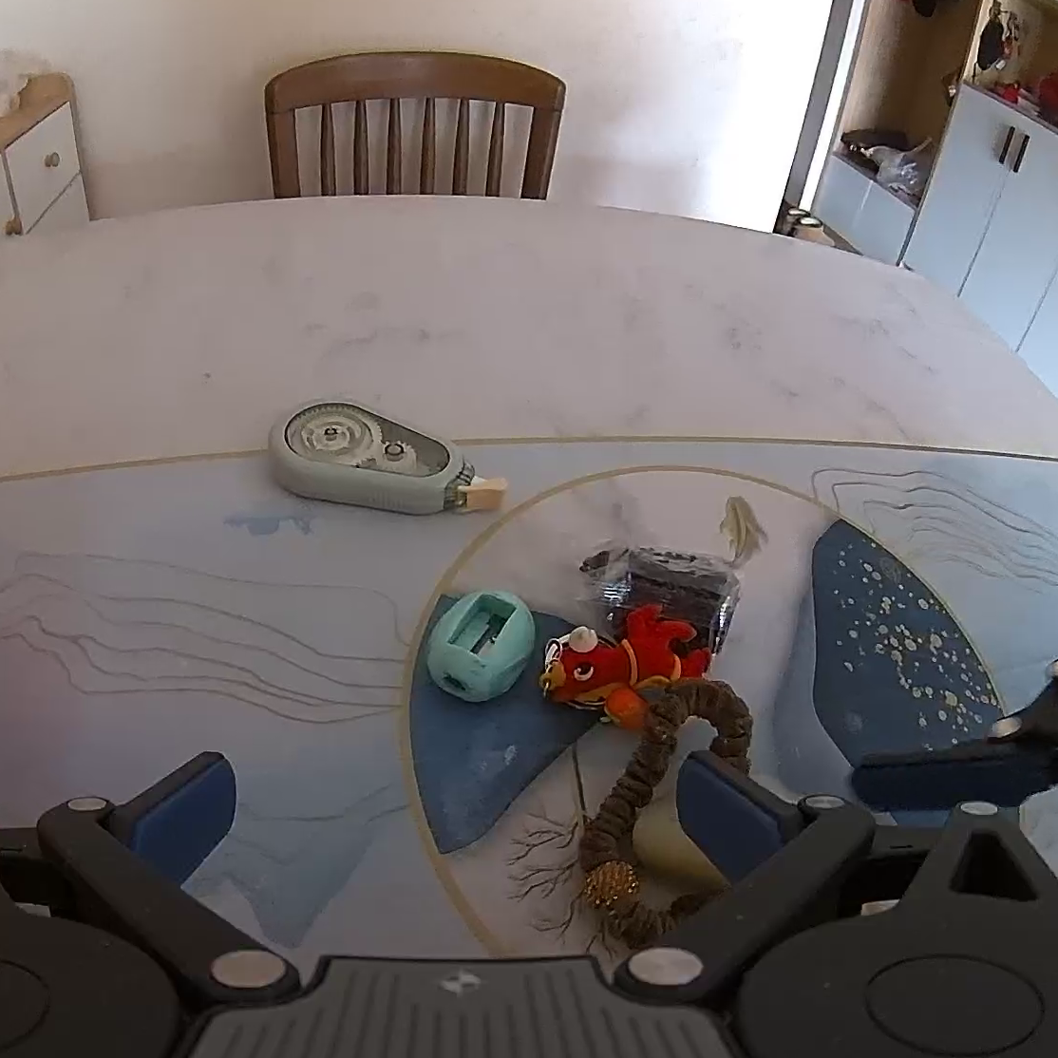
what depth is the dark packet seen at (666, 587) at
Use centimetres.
22 cm
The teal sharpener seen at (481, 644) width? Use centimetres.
3 cm
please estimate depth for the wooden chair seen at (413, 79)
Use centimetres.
84 cm
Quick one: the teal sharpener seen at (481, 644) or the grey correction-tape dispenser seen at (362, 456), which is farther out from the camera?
The grey correction-tape dispenser
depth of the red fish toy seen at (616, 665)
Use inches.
8 in
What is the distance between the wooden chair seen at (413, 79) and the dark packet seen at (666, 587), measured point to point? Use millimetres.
972 mm
